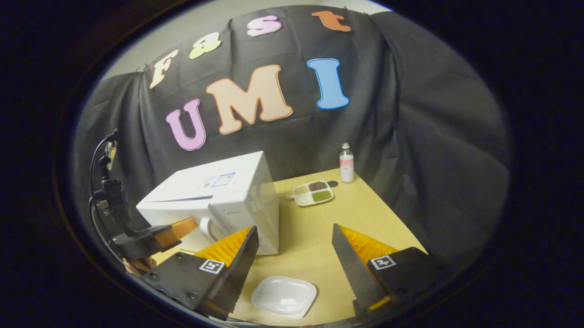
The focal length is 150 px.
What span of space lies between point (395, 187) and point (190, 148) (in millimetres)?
1236

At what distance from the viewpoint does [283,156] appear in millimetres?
708

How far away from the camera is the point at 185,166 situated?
70.9 cm

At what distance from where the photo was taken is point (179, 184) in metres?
0.364

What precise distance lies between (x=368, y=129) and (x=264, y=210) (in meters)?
0.646

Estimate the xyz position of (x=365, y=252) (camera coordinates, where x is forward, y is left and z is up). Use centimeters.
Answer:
(8.1, -5.4, -7.2)

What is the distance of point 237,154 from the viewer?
696 millimetres

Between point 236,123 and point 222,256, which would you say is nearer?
point 222,256

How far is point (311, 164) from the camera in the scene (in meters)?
0.735

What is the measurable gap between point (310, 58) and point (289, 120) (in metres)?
0.370

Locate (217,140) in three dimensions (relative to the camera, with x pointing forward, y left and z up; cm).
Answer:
(65.9, 38.3, 15.4)

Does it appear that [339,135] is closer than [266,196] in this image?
No

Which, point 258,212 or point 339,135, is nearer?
point 258,212

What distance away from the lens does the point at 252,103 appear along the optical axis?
586 millimetres

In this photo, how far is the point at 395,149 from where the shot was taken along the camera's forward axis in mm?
661

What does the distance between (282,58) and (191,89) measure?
19.65 inches

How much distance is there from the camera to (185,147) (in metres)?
0.660

